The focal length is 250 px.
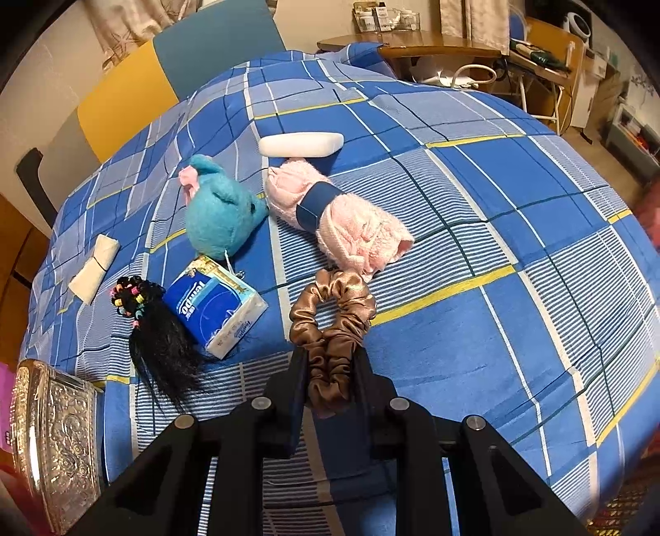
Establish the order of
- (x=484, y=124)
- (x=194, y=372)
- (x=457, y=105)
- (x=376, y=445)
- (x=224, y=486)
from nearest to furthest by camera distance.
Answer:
(x=224, y=486) → (x=376, y=445) → (x=194, y=372) → (x=484, y=124) → (x=457, y=105)

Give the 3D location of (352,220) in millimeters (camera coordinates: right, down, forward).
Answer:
(15, -41, 148)

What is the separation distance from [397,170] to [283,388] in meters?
0.213

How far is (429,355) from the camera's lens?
0.141 meters

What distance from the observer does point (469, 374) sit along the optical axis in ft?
0.423

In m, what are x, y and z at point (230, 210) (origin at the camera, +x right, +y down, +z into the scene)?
(-0.071, -0.057, 0.169)

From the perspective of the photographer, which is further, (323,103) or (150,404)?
(323,103)

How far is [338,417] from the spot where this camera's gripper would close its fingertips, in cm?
4.0

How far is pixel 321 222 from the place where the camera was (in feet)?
0.521

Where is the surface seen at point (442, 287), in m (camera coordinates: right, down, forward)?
(0.076, 0.000, 0.157)

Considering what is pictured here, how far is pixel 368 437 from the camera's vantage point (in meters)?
0.067

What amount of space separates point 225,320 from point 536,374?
0.685ft

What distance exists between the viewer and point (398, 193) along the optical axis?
202 mm

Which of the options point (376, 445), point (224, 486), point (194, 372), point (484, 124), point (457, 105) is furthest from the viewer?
point (457, 105)

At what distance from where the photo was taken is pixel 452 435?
0.064m

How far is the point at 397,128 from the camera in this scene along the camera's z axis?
0.249m

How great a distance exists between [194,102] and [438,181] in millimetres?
545

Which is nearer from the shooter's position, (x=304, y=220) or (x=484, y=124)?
(x=304, y=220)

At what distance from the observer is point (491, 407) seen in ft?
0.379

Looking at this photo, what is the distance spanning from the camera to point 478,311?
5.68 inches

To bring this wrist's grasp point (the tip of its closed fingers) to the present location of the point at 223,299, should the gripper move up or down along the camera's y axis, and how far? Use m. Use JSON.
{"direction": "up", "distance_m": 0.029}

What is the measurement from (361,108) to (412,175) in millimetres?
165

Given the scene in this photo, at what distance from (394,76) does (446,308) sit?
66.9 centimetres

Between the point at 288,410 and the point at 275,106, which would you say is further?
the point at 275,106

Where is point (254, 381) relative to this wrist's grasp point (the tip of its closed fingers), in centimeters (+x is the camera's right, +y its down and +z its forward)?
(-5.1, 2.6, 2.9)

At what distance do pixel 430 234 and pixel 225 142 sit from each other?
0.328 meters

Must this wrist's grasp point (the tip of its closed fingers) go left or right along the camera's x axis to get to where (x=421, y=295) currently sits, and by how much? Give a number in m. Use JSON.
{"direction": "right", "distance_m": 0.060}
